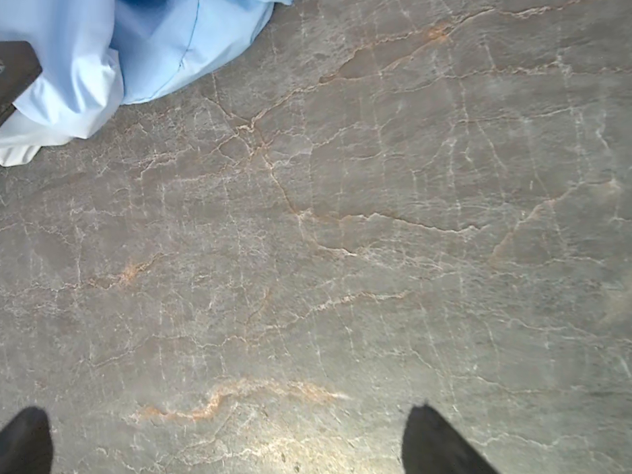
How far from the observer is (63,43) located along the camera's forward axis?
0.23 metres

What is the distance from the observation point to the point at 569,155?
24.1 cm

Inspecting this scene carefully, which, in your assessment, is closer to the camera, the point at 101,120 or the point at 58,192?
the point at 101,120

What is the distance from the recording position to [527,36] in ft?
0.80

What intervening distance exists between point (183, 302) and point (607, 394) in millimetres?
242

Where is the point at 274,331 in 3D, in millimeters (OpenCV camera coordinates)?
(-30, 56, 306)

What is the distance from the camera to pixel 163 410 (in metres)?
0.34

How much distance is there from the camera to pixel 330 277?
0.29 metres

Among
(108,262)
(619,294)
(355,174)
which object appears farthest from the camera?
(108,262)

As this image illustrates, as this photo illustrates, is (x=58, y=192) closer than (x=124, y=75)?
No

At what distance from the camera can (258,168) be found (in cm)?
30.2

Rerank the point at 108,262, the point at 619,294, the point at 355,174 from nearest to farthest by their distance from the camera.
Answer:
the point at 619,294, the point at 355,174, the point at 108,262

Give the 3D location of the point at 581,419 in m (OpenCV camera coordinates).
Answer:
(0.117, 0.076, 0.250)

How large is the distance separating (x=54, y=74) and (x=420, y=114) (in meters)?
0.21

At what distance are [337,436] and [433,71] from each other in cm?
20.6

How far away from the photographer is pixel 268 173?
299 millimetres

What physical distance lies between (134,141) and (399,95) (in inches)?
8.13

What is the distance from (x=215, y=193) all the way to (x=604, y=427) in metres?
0.23

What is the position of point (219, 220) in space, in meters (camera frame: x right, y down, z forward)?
(-0.070, -0.012, 0.315)

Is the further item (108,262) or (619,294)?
(108,262)

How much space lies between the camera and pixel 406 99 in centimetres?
26.4

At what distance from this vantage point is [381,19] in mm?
265

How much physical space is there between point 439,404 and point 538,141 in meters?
0.14
